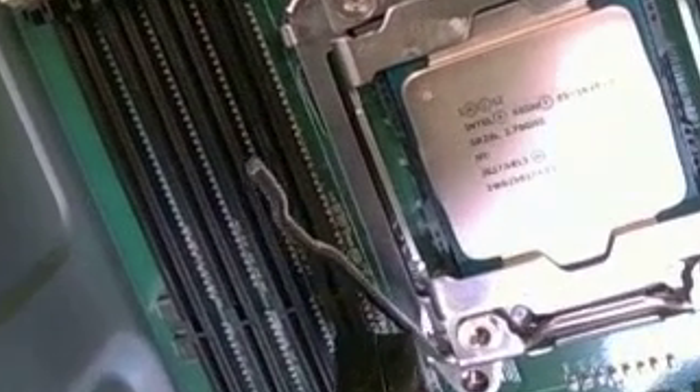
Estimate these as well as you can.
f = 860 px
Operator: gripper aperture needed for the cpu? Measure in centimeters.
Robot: 4.3 centimetres
